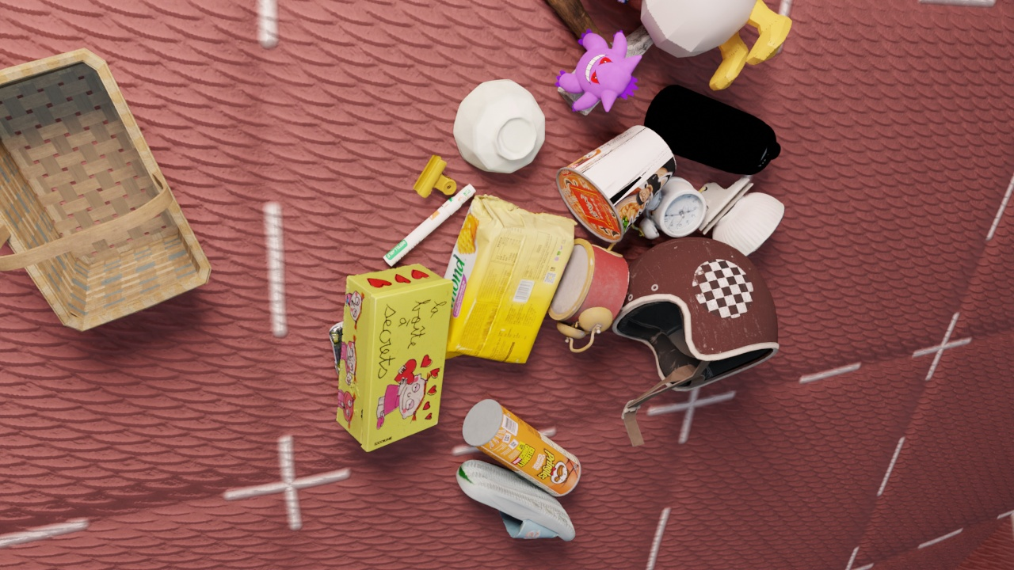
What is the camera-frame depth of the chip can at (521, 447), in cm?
114.9
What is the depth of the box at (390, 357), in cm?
94.1
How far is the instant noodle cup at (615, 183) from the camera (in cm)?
97.1
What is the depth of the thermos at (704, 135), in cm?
101.8
